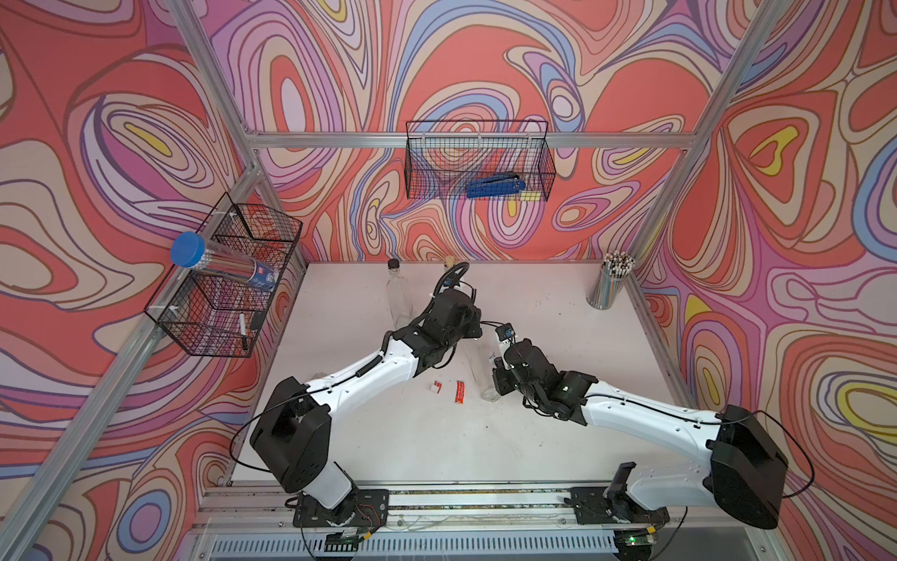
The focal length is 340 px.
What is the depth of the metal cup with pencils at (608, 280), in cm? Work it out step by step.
Edges: (593, 307), (623, 252)
Real size ≈ 19.6 cm
Apparent size = sqrt((623 - 593)^2 + (307 - 252)^2) = 63 px
Depth = focal length * real size / apparent size = 340 * 19.6 / 63 = 105.8 cm
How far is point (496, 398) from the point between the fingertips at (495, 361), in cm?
11.2
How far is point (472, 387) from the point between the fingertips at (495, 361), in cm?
13.7
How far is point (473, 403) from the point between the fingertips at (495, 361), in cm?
14.8
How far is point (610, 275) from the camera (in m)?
0.988
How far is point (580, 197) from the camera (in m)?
1.065
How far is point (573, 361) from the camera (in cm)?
98.7
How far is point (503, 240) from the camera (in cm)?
120.7
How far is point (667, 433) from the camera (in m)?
0.473
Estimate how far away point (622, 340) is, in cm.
103.5
